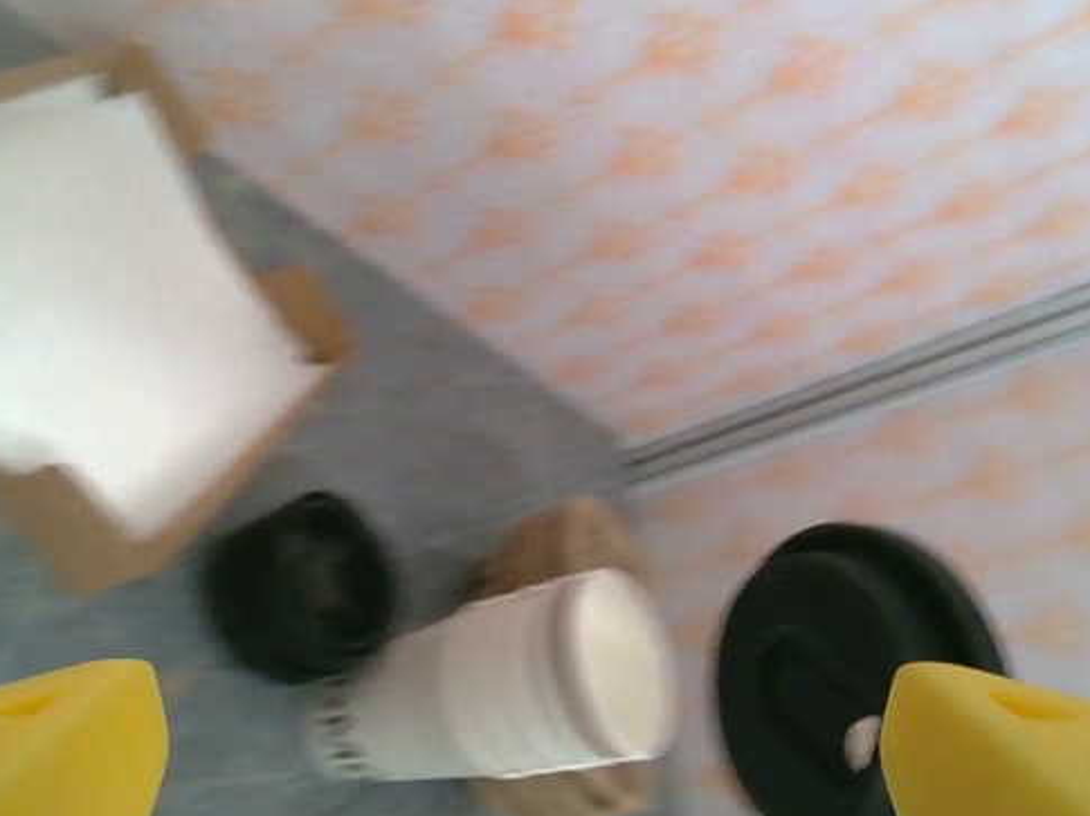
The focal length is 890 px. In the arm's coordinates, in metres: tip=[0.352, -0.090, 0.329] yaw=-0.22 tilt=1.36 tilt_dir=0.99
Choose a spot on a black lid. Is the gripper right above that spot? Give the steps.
Black lid: pixel (848, 603)
Where the gripper would land: left of the image
Error right in the image ≈ 0.125 m
Error up in the image ≈ 0.059 m
Image right, in the arm's axes = (cos(yaw), sin(yaw)) = (cos(-0.22), sin(-0.22)) = (0.976, -0.218)
Image up, in the arm's axes = (-sin(yaw), cos(yaw)) = (0.218, 0.976)
Move = error right × image right + error up × image up = 0.125 × (0.976, -0.218) + 0.059 × (0.218, 0.976) = (0.135, 0.030) m
Goal = tip + move = (0.352, -0.090) + (0.135, 0.030) = (0.487, -0.060) m
Distance to move = √(0.135² + 0.030²) = 0.138 m
Lined up (within 0.02 m)? 0.138 ≥ 0.02, so no
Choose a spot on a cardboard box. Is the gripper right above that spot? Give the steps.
Cardboard box: pixel (95, 558)
Where the gripper would land: left of the image
Error right in the image ≈ 0.101 m
Error up in the image ≈ 0.149 m
Image right, in the arm's axes = (cos(yaw), sin(yaw)) = (cos(-0.22), sin(-0.22)) = (0.976, -0.218)
Image up, in the arm's axes = (-sin(yaw), cos(yaw)) = (0.218, 0.976)
Move = error right × image right + error up × image up = 0.101 × (0.976, -0.218) + 0.149 × (0.218, 0.976) = (0.131, 0.123) m
Goal = tip + move = (0.352, -0.090) + (0.131, 0.123) = (0.483, 0.033) m
Distance to move = √(0.131² + 0.123²) = 0.180 m
Lined up (within 0.02 m)? 0.180 ≥ 0.02, so no
